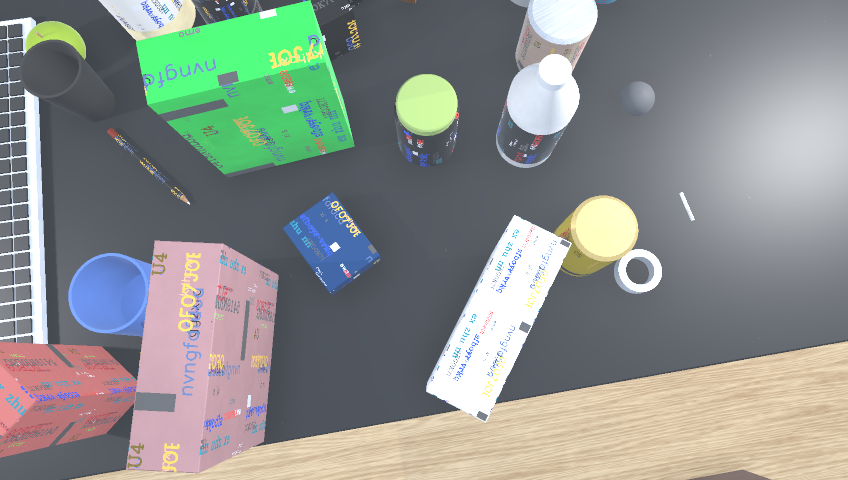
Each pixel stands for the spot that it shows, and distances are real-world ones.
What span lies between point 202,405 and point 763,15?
778 mm

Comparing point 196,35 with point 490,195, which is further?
point 490,195

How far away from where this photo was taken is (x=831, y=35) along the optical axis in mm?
797

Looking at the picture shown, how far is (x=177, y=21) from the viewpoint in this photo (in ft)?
2.54

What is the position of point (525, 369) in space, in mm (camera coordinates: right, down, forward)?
(114, 145, 726)

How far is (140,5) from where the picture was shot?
0.71 meters

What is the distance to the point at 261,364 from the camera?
2.259ft

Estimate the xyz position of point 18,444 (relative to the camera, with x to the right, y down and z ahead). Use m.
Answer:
(-0.345, 0.174, 0.551)

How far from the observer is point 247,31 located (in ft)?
1.84

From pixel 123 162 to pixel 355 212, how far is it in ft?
0.94

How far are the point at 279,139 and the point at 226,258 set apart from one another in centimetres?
18.7

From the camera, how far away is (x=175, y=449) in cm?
51.5

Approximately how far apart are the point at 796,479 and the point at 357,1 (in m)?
1.30

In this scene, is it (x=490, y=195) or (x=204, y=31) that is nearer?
(x=204, y=31)

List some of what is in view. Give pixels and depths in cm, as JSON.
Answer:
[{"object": "bottle", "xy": [537, 111], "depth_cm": 62.5}, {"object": "pen", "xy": [147, 165], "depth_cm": 76.5}]

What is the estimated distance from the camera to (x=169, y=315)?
53.4 centimetres

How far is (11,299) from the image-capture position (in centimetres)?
72.8

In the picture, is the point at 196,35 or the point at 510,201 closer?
the point at 196,35
